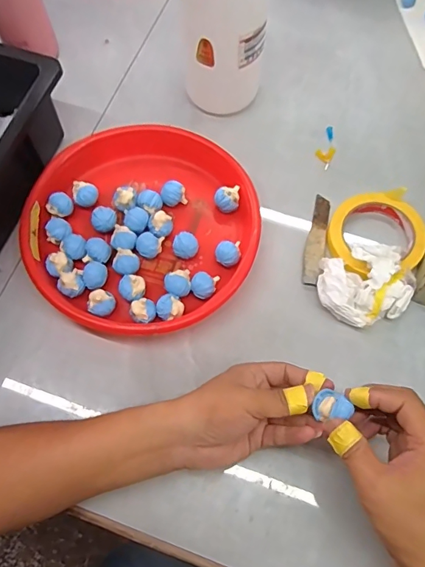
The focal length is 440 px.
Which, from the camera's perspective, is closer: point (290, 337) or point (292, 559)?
point (292, 559)

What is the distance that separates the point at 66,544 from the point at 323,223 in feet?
3.166

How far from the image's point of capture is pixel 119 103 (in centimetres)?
60.4

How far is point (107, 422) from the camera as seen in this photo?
36.5 cm

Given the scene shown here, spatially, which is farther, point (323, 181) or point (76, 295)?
point (323, 181)

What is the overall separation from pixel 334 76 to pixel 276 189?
0.191 metres

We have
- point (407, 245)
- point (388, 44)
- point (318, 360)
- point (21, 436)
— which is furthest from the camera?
point (388, 44)

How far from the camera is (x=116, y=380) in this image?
0.445 meters

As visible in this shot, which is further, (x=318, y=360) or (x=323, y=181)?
(x=323, y=181)

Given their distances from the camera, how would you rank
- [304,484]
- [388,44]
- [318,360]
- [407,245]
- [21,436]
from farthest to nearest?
[388,44] > [407,245] > [318,360] > [304,484] > [21,436]

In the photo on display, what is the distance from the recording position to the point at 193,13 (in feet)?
1.604

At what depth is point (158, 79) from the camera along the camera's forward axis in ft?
2.025

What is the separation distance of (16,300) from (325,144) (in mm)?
409

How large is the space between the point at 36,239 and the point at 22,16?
0.276 meters

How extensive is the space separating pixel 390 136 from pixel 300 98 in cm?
12.3

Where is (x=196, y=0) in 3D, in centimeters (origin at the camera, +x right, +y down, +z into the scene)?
(-1.6, -27.7, 48.1)

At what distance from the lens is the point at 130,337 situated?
1.512ft

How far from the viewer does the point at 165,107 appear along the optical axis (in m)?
0.597

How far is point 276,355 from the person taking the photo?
450 mm

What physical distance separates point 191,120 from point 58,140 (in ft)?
0.538

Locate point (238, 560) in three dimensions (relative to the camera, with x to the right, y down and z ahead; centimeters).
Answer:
(2.3, 25.3, 36.8)

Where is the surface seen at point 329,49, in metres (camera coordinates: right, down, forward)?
(0.156, -0.306, 0.636)

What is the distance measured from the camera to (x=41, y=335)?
463 millimetres
